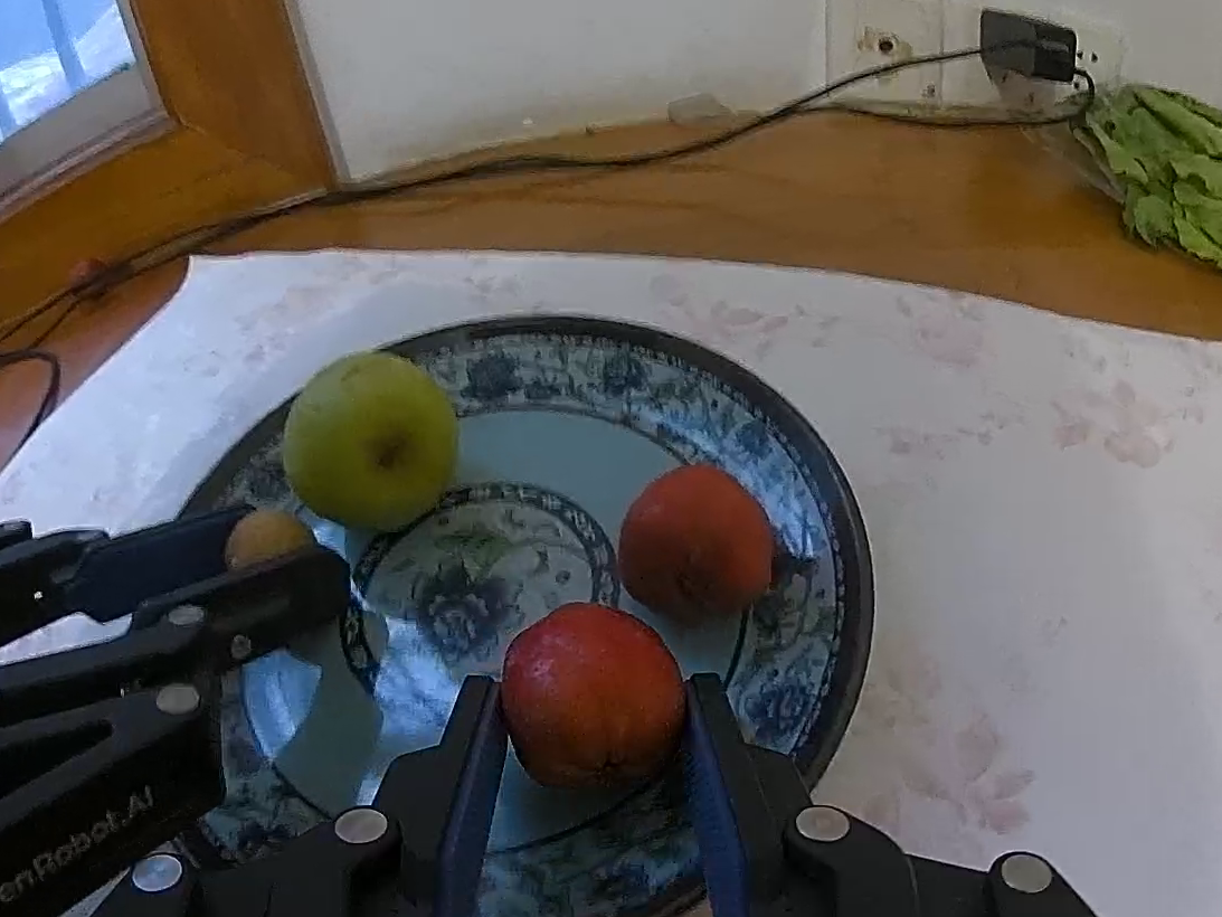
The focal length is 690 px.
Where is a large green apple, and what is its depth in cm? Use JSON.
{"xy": [368, 431], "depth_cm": 14.8}
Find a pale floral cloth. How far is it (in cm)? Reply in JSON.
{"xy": [1168, 648], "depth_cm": 12.5}
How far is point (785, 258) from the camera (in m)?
0.261
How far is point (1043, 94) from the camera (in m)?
0.358
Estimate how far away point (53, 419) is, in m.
0.254
